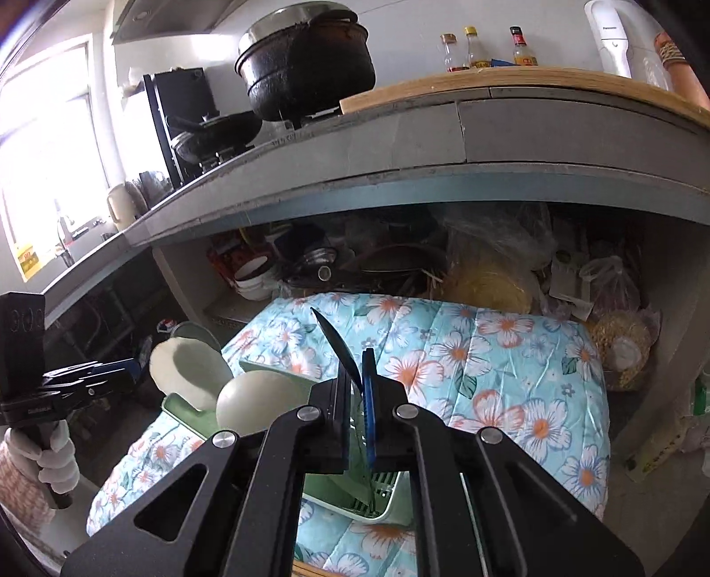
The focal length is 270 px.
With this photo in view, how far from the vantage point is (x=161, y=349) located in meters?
0.17

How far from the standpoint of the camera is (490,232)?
1.130 ft

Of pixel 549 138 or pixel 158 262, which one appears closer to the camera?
pixel 549 138

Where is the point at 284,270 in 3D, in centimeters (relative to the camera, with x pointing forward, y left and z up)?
(84.4, 21.4, 7.1)

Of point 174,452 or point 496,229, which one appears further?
point 496,229

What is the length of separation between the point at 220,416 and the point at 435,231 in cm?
70.4

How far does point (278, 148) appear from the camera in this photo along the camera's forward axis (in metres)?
0.28

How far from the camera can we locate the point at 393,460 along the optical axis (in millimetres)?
65

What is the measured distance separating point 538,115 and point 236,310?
913 mm

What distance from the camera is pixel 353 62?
360mm

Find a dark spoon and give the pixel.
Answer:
[337,346]

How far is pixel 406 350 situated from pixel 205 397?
0.707 feet

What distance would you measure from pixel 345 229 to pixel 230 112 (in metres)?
0.80

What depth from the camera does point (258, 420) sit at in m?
0.12

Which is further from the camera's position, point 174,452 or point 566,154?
point 174,452

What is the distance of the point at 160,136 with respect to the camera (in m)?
0.75

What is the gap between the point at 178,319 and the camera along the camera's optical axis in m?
1.06

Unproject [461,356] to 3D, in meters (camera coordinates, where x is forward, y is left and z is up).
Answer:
(0.270, -0.117, -0.068)
